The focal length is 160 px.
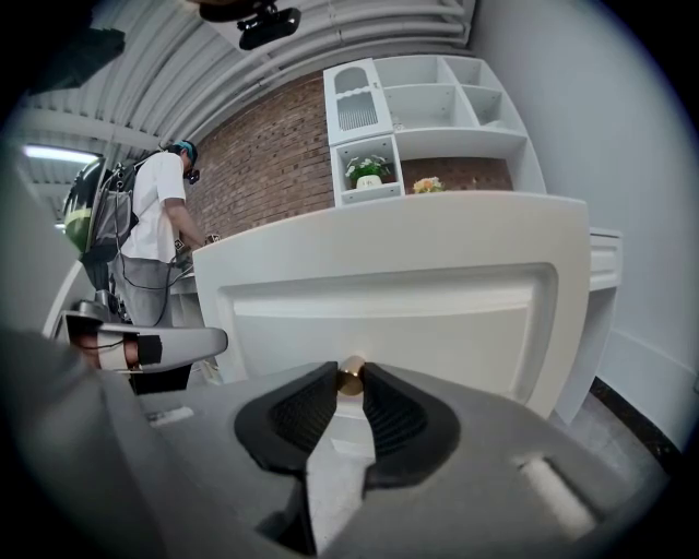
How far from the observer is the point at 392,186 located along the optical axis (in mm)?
610

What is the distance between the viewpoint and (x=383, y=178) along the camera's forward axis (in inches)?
27.97

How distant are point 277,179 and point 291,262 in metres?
1.31

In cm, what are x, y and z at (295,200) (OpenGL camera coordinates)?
(-38.7, 56.2, -105.3)

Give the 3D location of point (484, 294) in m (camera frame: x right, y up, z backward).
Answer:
(0.090, -0.009, -0.094)

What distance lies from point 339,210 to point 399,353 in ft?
0.35

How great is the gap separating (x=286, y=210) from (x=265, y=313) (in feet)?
3.78

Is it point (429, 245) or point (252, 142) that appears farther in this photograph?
point (252, 142)

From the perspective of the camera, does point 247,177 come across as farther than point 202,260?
Yes

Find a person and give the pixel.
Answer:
(153, 236)

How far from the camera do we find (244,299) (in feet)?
0.44

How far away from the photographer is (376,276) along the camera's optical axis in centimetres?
10.5

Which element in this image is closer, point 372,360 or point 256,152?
point 372,360

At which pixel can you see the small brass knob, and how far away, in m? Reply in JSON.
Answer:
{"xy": [350, 376], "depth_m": 0.099}

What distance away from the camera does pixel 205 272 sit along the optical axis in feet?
0.46

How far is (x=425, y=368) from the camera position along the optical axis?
0.342 feet

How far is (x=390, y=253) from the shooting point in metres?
0.10

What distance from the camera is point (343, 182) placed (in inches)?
27.86

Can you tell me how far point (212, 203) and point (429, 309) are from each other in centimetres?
199.4
